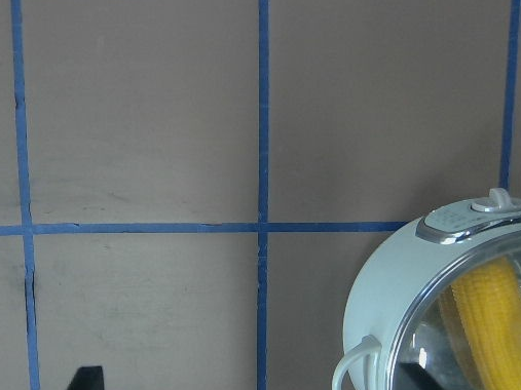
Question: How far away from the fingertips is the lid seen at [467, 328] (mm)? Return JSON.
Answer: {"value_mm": 339}

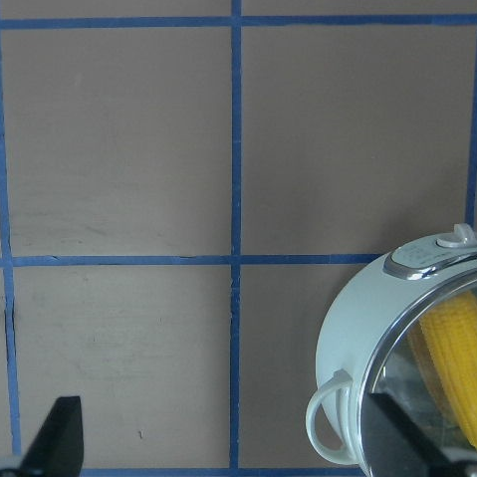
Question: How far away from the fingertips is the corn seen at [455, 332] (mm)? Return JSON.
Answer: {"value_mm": 318}

